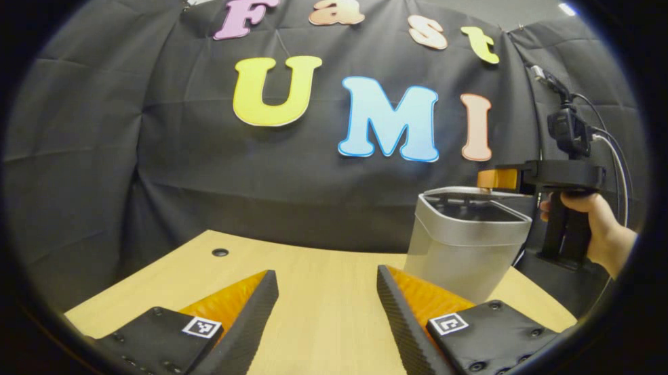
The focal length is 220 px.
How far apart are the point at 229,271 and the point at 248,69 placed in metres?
0.836

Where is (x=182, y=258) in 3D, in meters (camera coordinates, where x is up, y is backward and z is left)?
(-0.277, -0.548, 0.491)

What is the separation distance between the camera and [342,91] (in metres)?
0.703

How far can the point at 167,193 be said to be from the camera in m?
0.760

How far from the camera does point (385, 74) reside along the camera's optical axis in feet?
2.273

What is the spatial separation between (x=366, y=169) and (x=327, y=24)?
724mm

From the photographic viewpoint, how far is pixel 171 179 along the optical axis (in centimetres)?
74.9

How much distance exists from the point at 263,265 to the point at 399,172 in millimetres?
576

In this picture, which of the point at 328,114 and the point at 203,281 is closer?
the point at 203,281

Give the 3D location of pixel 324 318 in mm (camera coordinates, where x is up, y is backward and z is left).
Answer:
(-348, -419, 16)

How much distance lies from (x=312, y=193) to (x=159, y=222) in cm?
78.0

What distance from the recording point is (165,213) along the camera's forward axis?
0.774 metres

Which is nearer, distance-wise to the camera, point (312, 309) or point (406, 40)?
point (312, 309)

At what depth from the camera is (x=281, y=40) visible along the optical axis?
0.681 meters

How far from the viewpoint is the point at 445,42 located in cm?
65.4

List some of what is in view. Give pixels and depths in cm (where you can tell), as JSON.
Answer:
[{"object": "small desktop garbage bin", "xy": [466, 244], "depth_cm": 30.8}, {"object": "white hinged lid", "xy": [482, 192]}, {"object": "black cloth wall", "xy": [156, 150], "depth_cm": 73.1}, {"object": "light wooden worktop", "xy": [319, 313], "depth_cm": 43.8}]

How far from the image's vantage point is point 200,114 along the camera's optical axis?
28.08 inches
